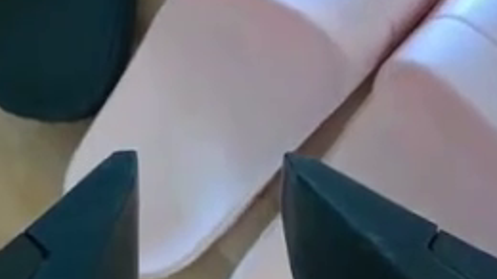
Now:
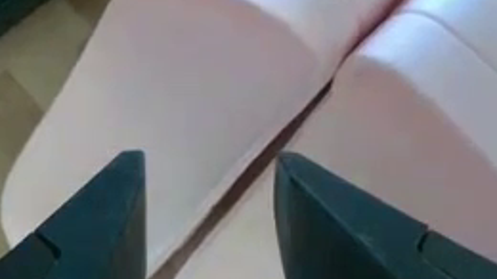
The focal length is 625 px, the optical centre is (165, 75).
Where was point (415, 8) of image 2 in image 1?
[448, 13]
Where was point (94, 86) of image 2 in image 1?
[150, 96]
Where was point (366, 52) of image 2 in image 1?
[403, 55]
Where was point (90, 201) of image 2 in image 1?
on the gripper
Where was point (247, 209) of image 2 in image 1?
hidden
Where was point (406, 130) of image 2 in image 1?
[444, 127]
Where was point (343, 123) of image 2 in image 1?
[384, 122]
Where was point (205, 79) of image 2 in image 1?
[253, 85]
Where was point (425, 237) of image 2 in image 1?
on the gripper
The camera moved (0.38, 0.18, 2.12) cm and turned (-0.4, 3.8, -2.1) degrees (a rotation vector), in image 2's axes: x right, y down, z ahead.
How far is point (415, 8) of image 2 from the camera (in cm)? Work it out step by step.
Match in image 1: (448, 13)
Lens distortion: small
With the camera's turn undone = (448, 13) rotated by (0.4, -3.8, 2.1) degrees = (402, 20)
Parallax in x = 402 - 415 = -13 px
Pixels from centre = 402 - 165 = 237 px
Depth = (focal length * move right - pixels from centre * move ahead) / parallax = (625 * 0.38 - 237 * 2.12) / (-13) = (237.5 - 502.44) / (-13) = -264.94 / (-13) = 20.4 cm
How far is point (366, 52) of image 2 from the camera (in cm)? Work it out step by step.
Match in image 1: (403, 55)
Lens distortion: small
With the camera's turn undone = (403, 55) rotated by (0.4, -3.8, 2.1) degrees = (357, 59)
Parallax in x = 357 - 366 = -9 px, too small to triangulate
Estimated depth ≈ 20.3 cm
